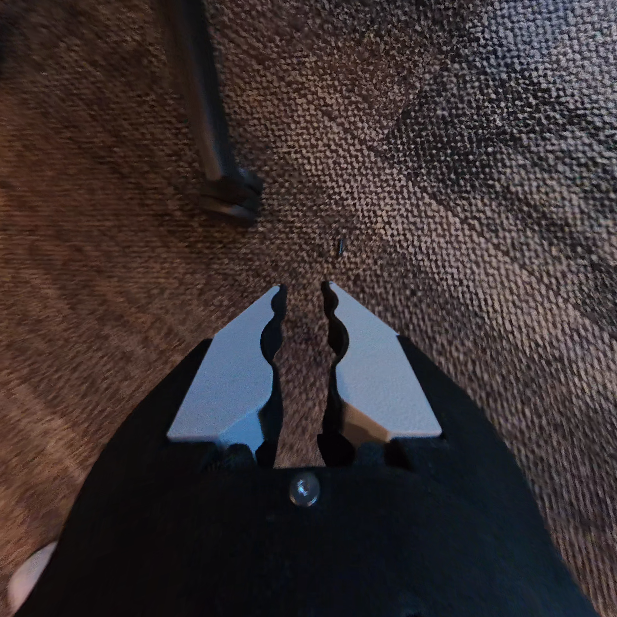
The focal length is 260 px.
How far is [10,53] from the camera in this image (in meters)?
0.321

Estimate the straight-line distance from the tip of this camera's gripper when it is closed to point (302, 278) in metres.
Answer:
0.137

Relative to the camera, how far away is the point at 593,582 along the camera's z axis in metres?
0.261

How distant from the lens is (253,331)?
98mm

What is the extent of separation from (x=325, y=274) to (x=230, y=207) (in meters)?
0.116

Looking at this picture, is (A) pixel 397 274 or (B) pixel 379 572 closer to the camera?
(B) pixel 379 572

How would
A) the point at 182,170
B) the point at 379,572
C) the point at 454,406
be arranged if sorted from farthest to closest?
the point at 182,170 > the point at 454,406 > the point at 379,572

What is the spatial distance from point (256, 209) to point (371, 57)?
19.3 cm

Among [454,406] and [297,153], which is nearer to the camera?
[454,406]

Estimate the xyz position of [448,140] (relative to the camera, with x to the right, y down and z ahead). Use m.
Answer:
(0.139, -0.167, 0.258)

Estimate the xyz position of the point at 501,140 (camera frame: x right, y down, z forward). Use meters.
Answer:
(0.187, -0.163, 0.251)

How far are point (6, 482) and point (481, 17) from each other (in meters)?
0.800

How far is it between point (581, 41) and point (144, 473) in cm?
43.7

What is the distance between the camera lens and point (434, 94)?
0.844 feet

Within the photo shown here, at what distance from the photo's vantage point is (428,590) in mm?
39

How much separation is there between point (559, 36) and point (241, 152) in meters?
0.319

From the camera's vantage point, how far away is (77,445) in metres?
0.345

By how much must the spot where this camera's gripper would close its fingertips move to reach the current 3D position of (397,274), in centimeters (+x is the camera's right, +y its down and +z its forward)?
(9.5, -2.3, 11.9)

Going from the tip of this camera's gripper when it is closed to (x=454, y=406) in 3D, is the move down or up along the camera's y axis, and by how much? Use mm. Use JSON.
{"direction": "down", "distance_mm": 40}

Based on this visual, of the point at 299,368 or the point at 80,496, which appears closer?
the point at 80,496

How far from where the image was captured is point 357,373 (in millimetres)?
80

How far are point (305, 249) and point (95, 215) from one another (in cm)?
26.8

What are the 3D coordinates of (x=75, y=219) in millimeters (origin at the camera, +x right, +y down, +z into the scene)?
(-293, -112, 325)

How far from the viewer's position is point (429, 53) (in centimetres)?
25.5

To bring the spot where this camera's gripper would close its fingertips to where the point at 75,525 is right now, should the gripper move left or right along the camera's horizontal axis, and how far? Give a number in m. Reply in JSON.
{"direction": "left", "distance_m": 0.042}

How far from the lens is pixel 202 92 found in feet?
0.593

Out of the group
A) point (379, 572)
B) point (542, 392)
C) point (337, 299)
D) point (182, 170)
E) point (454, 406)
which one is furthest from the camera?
point (182, 170)
